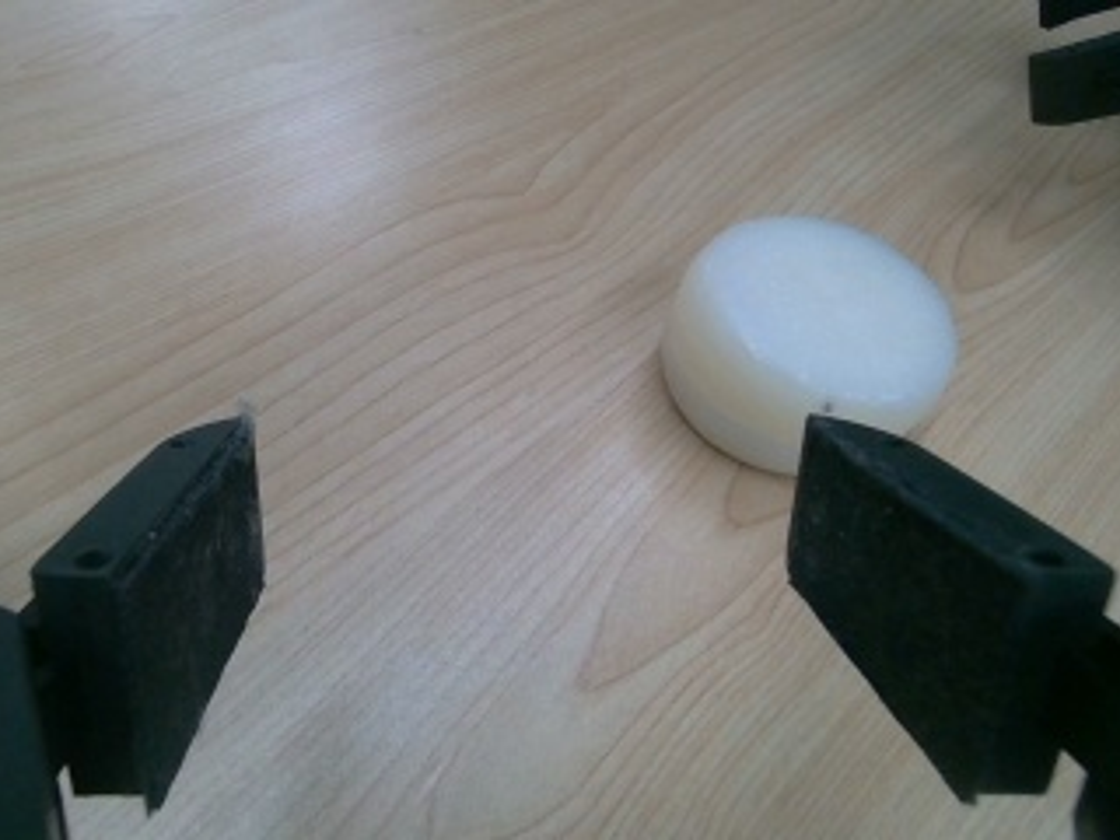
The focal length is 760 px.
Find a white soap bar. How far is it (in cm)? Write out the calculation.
Position in the image: (810, 323)
Edge pixels: (677, 304), (940, 392)
Size in pixels = sqrt((940 - 677)^2 + (392 - 304)^2) = 277 px
Actual size ≈ 6.1 cm
Distance from the camera = focal length * actual size / size in pixels = 760 * 6.1 / 277 = 16.7 cm
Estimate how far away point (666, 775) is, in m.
0.150
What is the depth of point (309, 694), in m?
0.154
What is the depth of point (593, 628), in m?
0.166
